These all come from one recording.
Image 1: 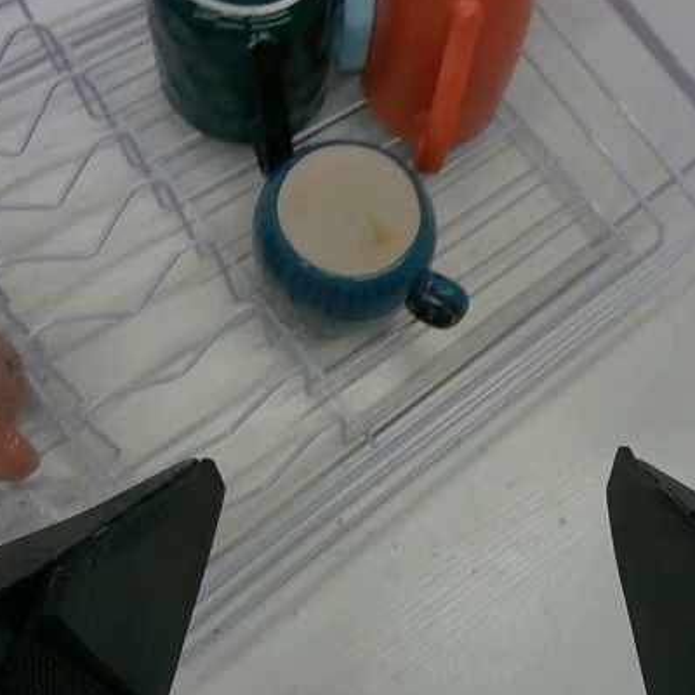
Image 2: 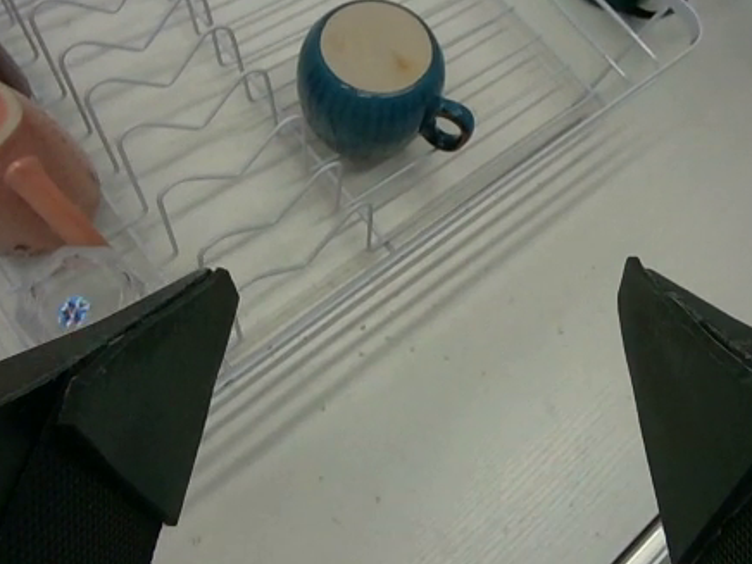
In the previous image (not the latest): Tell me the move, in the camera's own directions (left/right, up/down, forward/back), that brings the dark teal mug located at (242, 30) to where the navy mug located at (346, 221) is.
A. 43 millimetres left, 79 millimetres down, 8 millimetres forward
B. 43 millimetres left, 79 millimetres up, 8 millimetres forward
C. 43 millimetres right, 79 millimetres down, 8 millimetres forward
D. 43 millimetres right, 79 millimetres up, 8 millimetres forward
C
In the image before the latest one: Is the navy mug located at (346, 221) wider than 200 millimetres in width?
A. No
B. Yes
A
